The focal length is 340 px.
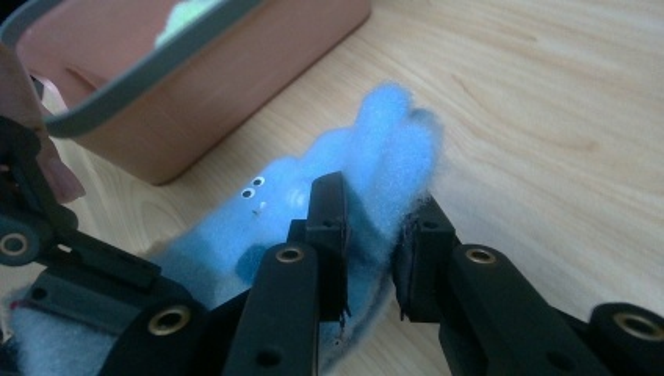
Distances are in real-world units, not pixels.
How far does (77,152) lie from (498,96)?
35.7 centimetres

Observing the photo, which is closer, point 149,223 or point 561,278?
point 561,278

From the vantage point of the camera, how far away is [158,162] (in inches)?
9.58

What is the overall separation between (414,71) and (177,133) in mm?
177

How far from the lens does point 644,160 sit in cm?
18.0

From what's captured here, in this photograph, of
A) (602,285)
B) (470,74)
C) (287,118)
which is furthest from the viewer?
(287,118)

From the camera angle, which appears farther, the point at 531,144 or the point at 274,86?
the point at 274,86

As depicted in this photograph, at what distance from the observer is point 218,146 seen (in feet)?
0.880

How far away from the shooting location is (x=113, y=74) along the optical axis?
34.7 cm

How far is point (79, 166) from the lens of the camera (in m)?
0.301

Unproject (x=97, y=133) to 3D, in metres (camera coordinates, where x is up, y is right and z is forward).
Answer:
(0.032, -0.140, 0.202)

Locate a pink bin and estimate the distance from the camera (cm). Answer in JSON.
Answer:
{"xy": [235, 86], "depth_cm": 24.6}

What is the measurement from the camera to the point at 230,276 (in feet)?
0.338

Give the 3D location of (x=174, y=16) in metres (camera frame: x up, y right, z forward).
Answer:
(0.142, -0.130, 0.280)

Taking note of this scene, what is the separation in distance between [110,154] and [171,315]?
0.205 metres

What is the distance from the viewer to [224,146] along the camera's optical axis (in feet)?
0.875

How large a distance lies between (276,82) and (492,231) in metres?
0.189

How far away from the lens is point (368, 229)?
0.088 metres
